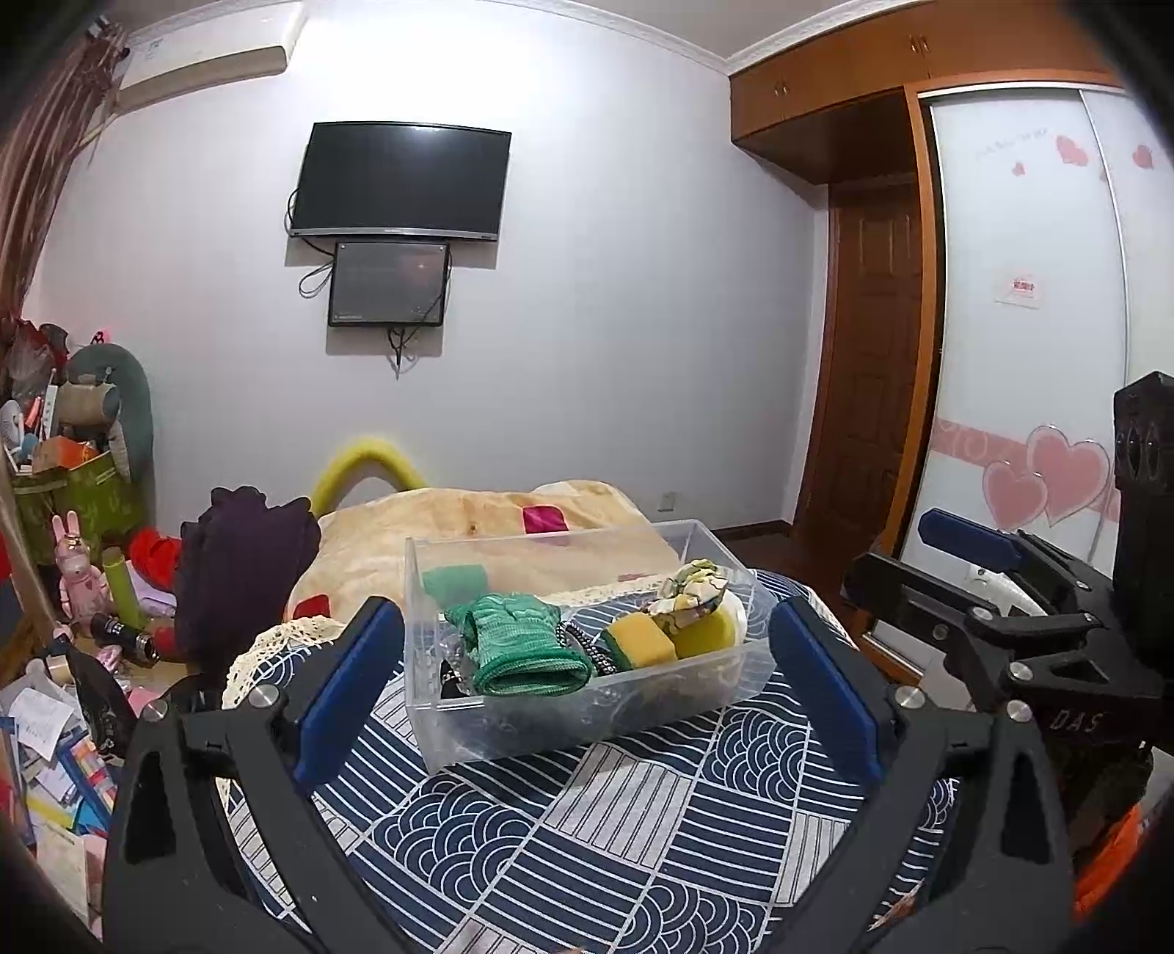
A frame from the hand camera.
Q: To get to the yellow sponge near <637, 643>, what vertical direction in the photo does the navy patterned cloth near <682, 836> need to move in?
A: up
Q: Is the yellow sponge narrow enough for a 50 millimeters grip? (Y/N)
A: Y
